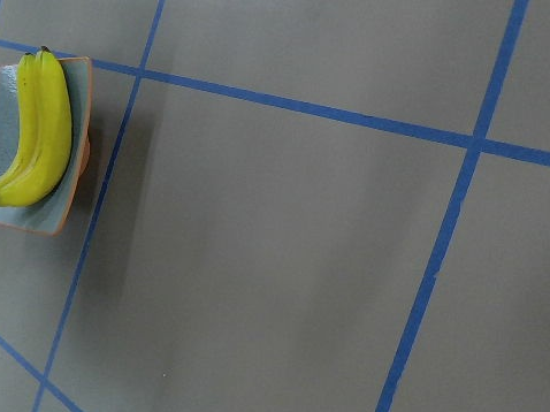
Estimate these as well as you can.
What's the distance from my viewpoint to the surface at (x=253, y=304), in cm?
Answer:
Around 49.4 centimeters
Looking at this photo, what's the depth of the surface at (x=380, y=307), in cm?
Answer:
Around 42.8 centimeters
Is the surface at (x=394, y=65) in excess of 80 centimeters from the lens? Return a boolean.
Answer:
False
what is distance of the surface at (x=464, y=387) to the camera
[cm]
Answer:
Around 38.6 centimeters
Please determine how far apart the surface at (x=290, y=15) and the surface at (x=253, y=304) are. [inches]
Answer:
Around 11.0 inches
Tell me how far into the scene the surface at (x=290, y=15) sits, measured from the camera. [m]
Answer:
Around 0.516 meters
